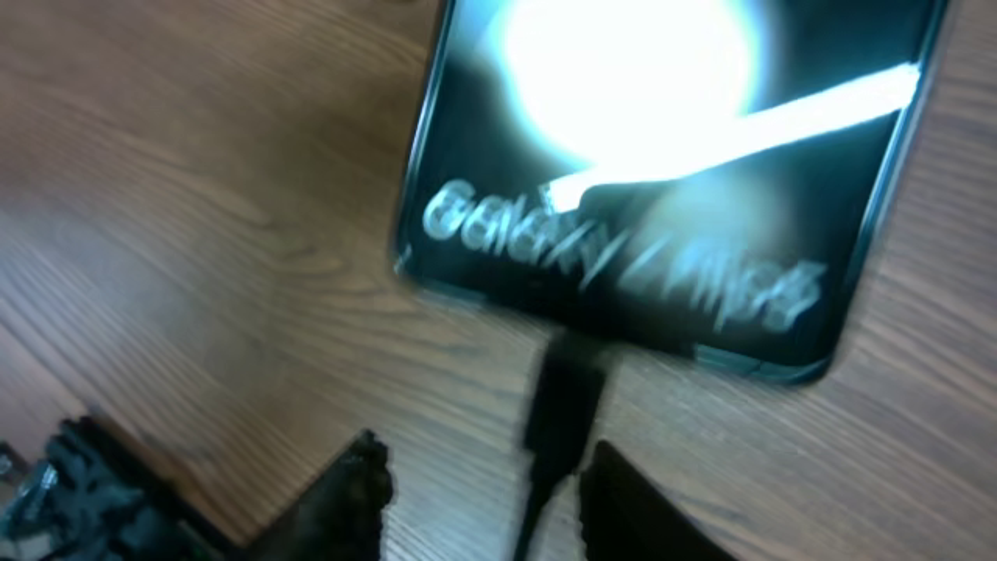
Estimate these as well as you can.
Under 3 centimeters from my fingertips to the phone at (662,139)?
Nope.
